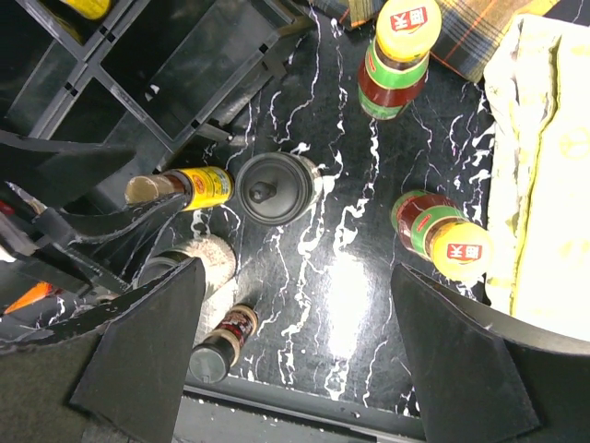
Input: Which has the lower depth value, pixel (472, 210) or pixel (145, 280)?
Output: Pixel (145, 280)
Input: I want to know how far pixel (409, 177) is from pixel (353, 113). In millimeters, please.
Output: 90 mm
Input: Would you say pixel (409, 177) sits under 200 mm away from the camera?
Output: No
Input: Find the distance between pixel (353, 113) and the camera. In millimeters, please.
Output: 381 mm
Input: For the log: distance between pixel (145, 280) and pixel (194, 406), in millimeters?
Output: 230 mm
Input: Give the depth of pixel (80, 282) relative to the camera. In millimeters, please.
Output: 225 mm
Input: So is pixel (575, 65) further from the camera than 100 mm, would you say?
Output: Yes
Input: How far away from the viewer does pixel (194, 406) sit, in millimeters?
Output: 464 mm
